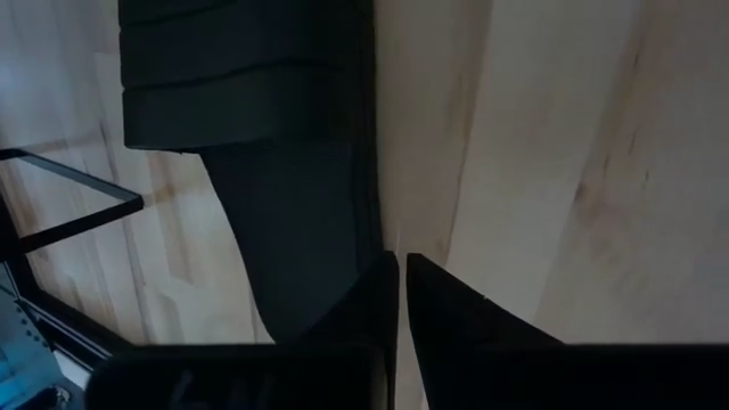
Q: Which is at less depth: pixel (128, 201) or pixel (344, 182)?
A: Pixel (344, 182) is closer.
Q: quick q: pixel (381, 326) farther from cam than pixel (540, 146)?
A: no
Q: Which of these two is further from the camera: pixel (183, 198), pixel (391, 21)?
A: Pixel (183, 198) is deeper.
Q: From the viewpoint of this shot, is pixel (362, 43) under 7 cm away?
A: no
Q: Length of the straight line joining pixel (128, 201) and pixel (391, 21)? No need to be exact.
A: About 25 cm, straight-line.
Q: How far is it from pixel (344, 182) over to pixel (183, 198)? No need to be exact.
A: 15 cm
